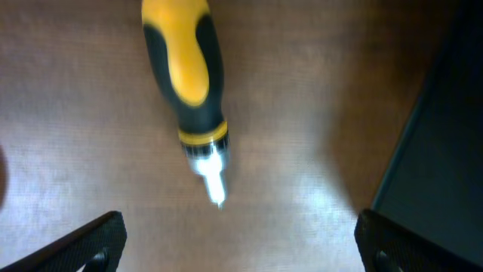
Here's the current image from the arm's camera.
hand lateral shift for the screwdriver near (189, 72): 0.02 meters left
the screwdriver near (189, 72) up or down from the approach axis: up
